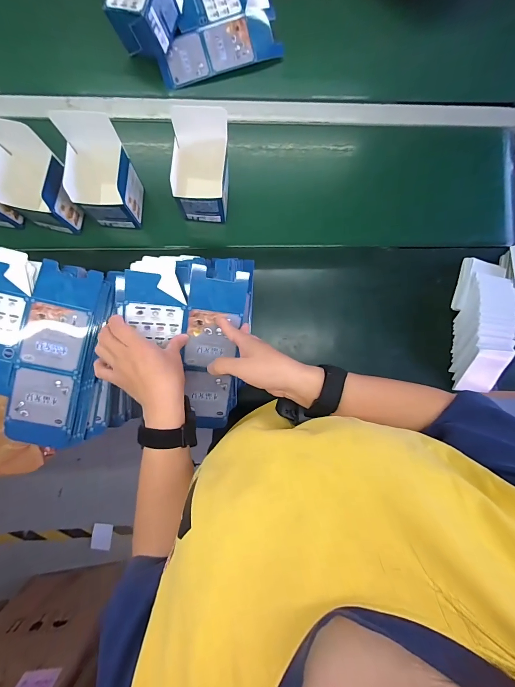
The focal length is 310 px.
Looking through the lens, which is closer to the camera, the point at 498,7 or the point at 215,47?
the point at 215,47

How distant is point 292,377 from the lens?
340 millimetres

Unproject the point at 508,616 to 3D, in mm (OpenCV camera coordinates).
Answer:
(124, 136, 156)

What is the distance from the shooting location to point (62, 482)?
4.057 feet

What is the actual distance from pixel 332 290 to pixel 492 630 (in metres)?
0.530

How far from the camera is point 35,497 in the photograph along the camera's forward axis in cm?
124.4

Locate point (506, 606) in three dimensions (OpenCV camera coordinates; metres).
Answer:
(0.126, 0.133, 0.159)

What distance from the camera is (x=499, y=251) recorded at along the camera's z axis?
2.007ft

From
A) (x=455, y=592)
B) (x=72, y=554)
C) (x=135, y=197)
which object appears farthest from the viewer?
(x=72, y=554)

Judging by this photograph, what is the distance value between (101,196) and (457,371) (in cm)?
76.1

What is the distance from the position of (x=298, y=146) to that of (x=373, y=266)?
280 mm

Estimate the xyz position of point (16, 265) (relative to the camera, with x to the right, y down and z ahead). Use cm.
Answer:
(-32.6, -10.5, 42.4)

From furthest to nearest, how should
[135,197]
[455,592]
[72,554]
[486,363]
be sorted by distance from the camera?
[72,554]
[486,363]
[135,197]
[455,592]

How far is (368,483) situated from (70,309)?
422 millimetres

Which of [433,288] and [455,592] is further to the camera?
[433,288]

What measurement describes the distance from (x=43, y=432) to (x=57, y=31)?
1.108m

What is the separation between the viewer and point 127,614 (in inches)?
10.86

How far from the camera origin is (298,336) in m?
0.612

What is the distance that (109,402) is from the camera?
0.473m

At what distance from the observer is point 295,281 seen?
1.986 ft

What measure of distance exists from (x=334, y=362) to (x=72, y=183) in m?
0.543

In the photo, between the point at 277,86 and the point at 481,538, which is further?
the point at 277,86

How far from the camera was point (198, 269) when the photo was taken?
419mm
